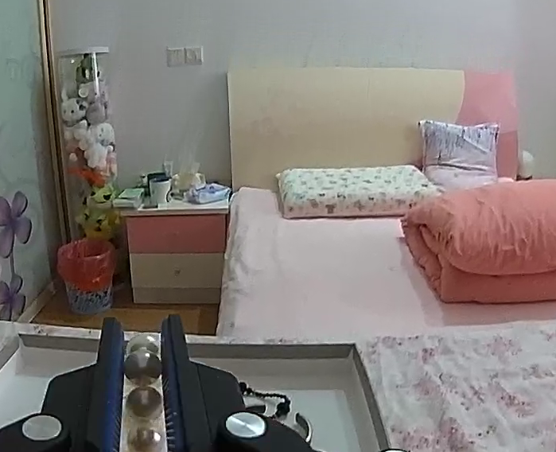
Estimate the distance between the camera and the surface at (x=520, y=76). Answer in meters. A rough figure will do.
2.3m from the camera.

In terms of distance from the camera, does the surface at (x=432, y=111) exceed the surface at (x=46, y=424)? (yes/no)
yes

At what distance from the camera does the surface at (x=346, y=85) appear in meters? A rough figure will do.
Somewhere near 2.2m.

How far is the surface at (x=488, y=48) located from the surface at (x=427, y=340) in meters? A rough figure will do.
approx 2.3m

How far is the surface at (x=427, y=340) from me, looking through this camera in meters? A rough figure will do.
Somewhere near 0.5m.

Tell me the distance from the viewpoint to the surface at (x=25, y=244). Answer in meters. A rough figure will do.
I'd say 1.9m.

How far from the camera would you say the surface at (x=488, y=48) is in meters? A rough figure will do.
Roughly 2.3m from the viewpoint.

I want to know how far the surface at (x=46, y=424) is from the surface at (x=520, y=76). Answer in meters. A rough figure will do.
2.8m or so.

